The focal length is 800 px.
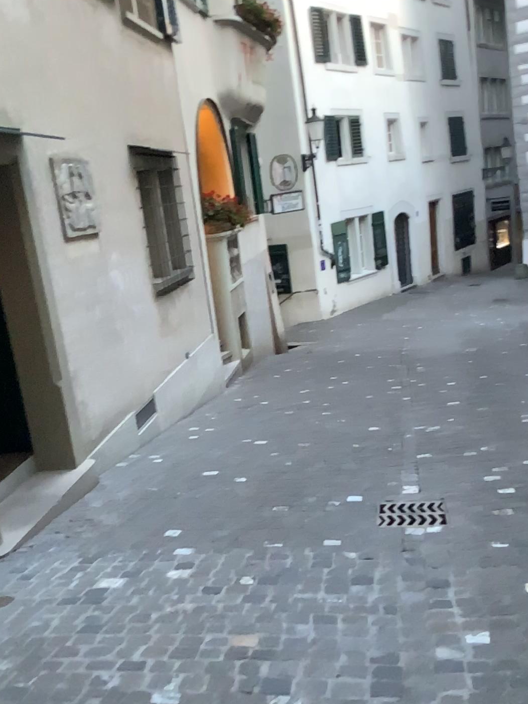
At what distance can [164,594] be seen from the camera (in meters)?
3.48

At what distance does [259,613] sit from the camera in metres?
3.21

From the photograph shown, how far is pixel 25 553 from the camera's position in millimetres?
4239

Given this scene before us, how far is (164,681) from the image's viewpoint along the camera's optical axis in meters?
2.67

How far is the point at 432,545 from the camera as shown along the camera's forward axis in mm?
3864

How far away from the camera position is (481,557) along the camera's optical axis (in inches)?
144

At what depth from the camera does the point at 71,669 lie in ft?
9.17

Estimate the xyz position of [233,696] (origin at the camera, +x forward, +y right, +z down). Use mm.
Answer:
(2552, -101, 1124)

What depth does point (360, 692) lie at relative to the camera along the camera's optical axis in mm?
2543

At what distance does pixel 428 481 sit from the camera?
4928mm
